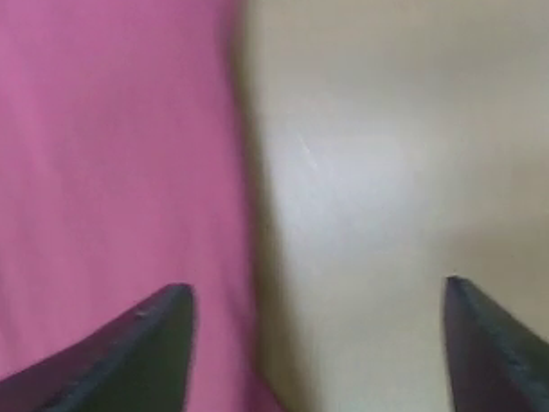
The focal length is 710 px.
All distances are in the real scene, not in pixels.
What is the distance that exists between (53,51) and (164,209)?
0.084 metres

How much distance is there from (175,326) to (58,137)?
19.8cm

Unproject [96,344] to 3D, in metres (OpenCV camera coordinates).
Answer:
(-0.026, 0.021, 0.109)

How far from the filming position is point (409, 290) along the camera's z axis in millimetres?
254

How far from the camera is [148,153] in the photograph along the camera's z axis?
0.963ft

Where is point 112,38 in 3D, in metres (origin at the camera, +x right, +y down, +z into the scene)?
(-0.065, -0.068, 0.296)

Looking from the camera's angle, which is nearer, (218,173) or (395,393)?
(395,393)

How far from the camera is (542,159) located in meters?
0.233

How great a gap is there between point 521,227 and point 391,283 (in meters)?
0.051

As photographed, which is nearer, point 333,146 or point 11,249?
point 333,146

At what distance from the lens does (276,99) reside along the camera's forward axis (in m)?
0.270

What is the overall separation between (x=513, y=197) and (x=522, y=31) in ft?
0.184

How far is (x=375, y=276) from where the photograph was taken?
0.259m

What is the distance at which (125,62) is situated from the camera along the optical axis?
0.295 metres

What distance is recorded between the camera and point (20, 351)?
32.6 cm

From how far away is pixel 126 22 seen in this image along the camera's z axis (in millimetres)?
293

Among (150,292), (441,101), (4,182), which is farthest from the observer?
(4,182)

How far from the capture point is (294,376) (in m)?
0.275

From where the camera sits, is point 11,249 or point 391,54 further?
point 11,249

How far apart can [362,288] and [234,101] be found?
87 mm

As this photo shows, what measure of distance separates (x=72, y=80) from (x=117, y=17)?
3.3cm

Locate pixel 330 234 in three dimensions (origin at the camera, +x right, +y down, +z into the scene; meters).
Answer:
(0.021, 0.011, 0.265)

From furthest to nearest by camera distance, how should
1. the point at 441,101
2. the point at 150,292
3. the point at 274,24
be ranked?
the point at 150,292 → the point at 274,24 → the point at 441,101
